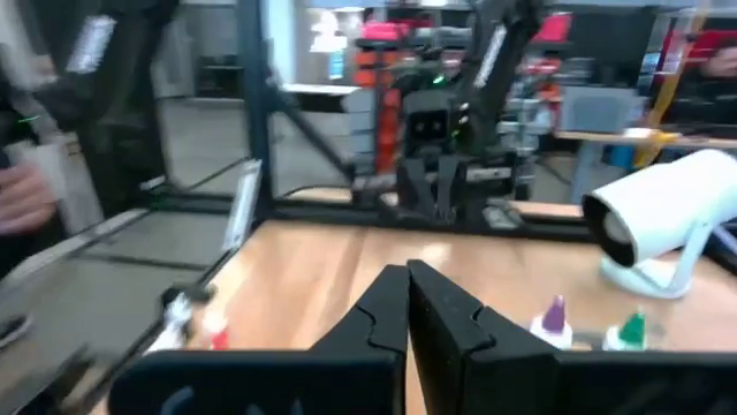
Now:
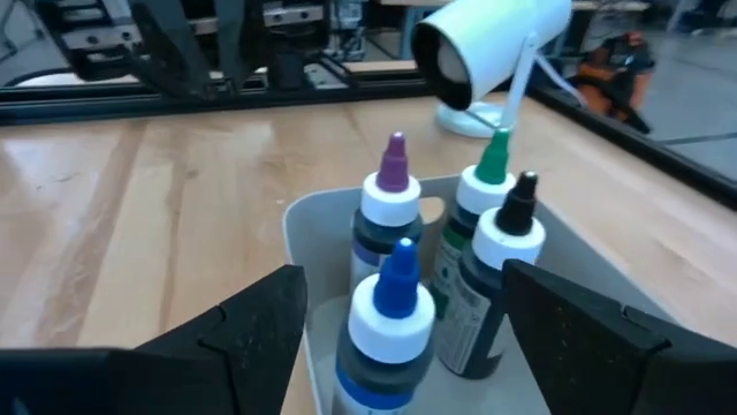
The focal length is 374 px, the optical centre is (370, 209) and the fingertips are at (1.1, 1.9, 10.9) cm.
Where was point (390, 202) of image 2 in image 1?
[549, 341]
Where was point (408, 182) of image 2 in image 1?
[564, 329]
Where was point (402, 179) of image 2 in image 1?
[560, 327]
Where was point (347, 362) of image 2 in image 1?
out of view
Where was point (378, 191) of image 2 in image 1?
[543, 333]
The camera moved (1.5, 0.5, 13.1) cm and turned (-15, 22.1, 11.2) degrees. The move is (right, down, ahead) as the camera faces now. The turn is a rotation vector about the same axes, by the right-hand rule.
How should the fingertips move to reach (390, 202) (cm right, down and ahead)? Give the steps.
Match in image 1: (549, 341)
Lens distortion: small
Corrected for the turn = (549, 341) rotated by (15, -22.1, -11.2) degrees = (399, 211)
Parallax in x = 399 - 390 = 9 px, too small to triangulate
Depth by eye: about 16.4 cm
Right of the camera = (x - centre x) * depth / focal length = (390 - 370) * 16.4 / 374 = 0.9 cm
Down from the camera = (y - centre y) * depth / focal length = (202 - 209) * 16.4 / 374 = -0.3 cm
From the fingertips = (right, down, depth) - fingertips = (0.9, -0.3, 16.4) - (1.1, 1.9, 10.9) = (-0.2, -2.2, 5.5) cm
Would closing now pinch that exact spot? no
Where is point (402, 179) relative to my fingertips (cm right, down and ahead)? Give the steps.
Match in image 1: (560, 327)
Lens distortion: small
Corrected for the turn = (560, 327) rotated by (15, -22.1, -11.2) degrees = (406, 198)
Parallax in y = 198 - 179 = 19 px
Pixels from centre = 198 - 209 = -11 px
Depth = (focal length * move down - pixels from centre * move ahead) / parallax = (374 * 0.5 - (-11) * 13.1) / 19 = (187 - (-144.1)) / 19 = 331.1 / 19 = 17.4 cm
Right of the camera = (x - centre x) * depth / focal length = (402 - 370) * 17.4 / 374 = 1.5 cm
Down from the camera = (y - centre y) * depth / focal length = (179 - 209) * 17.4 / 374 = -1.4 cm
From the fingertips = (right, down, depth) - fingertips = (1.5, -1.4, 17.4) - (1.1, 1.9, 10.9) = (0.4, -3.3, 6.5) cm
Would closing now pinch that exact spot? no
